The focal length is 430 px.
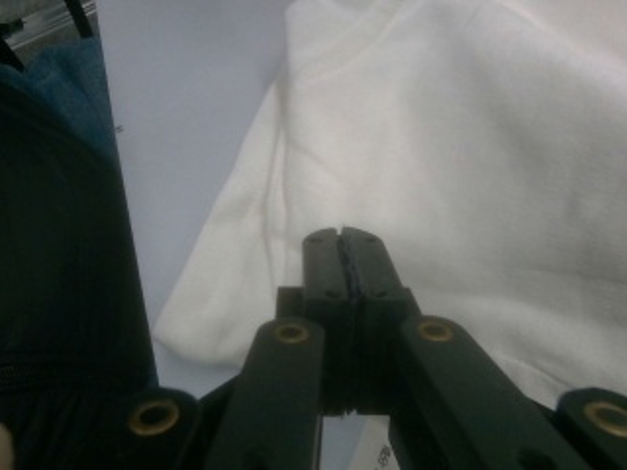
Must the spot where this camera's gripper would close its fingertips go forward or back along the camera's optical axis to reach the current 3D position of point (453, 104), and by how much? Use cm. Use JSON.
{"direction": "forward", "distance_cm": 2.5}

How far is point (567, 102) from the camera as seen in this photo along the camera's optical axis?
12.7 centimetres

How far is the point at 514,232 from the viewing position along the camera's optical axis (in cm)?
12.1

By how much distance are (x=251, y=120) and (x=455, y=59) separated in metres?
0.072

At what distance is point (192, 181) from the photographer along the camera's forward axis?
0.482ft

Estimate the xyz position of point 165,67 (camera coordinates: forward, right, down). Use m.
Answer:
(0.166, -0.058, -0.066)

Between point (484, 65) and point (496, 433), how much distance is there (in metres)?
0.123

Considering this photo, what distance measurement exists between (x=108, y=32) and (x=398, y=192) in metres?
0.147

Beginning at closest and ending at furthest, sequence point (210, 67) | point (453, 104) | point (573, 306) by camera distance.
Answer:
point (573, 306), point (453, 104), point (210, 67)

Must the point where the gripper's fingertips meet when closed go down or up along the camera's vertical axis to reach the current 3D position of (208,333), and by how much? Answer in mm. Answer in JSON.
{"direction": "down", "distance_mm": 23}

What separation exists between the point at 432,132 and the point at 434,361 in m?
0.093

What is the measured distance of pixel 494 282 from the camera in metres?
0.120

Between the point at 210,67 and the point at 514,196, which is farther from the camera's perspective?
the point at 210,67

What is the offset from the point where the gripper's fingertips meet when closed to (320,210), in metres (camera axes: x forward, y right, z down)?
(0.004, -0.004, -0.013)

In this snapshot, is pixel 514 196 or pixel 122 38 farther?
pixel 122 38

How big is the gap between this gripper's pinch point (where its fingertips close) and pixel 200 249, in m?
0.049

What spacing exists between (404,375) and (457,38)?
12.4 centimetres

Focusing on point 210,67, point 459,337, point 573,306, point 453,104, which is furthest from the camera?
point 210,67

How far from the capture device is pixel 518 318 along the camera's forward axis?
116 millimetres

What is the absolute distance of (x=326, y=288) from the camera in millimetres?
80

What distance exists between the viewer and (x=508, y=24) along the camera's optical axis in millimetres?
141

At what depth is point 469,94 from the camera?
0.137m

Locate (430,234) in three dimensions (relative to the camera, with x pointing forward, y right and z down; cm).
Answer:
(10.8, 2.9, 0.0)

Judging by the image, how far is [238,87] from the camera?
6.18 inches

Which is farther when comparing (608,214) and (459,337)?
(608,214)

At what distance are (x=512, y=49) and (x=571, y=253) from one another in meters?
0.067

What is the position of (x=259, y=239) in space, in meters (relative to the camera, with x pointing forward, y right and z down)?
(0.135, -0.017, 0.002)
